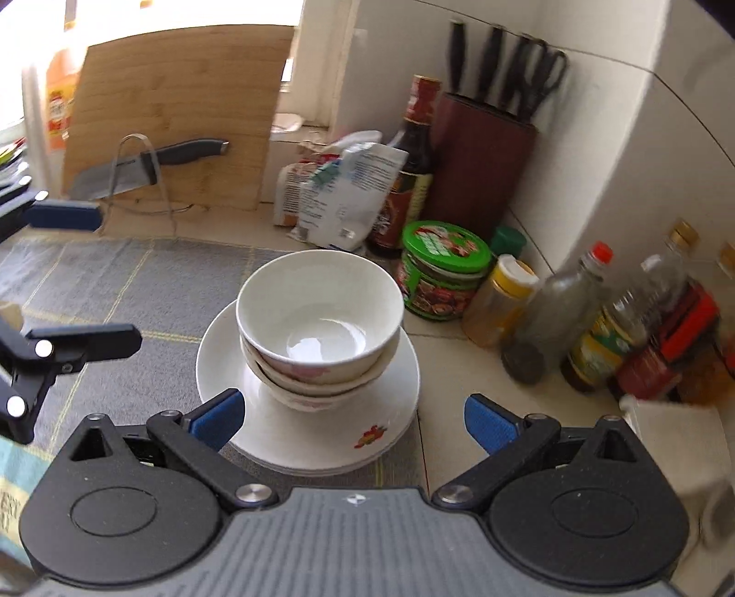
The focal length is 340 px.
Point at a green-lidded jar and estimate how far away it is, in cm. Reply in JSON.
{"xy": [442, 268], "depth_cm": 34.2}
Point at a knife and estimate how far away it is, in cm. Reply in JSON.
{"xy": [136, 171], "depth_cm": 36.0}
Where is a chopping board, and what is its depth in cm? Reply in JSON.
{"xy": [172, 86], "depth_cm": 32.6}
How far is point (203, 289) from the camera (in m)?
0.362
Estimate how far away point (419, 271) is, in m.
0.360
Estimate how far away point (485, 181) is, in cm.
38.4
